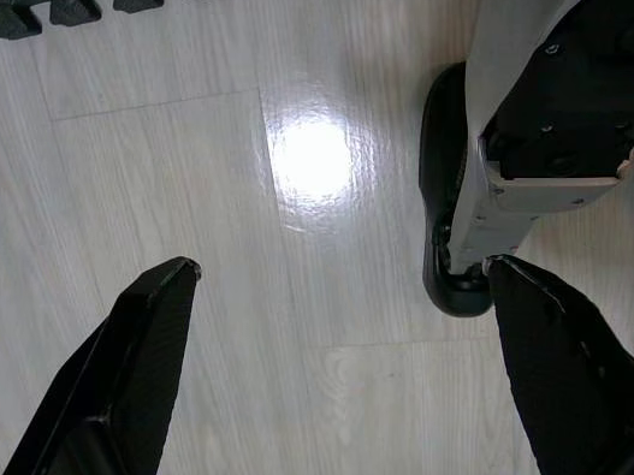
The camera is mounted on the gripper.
the spot at (166, 81) z distance from camera = 45 cm
the spot at (301, 112) z distance from camera = 45 cm
the spot at (292, 98) z distance from camera = 45 cm
the spot at (407, 262) z distance from camera = 49 cm
the spot at (152, 295) z distance from camera = 9 cm
the spot at (278, 5) z distance from camera = 42 cm
real distance the spot at (114, 114) to the spot at (301, 112) = 18 cm
the spot at (114, 114) camera distance = 47 cm
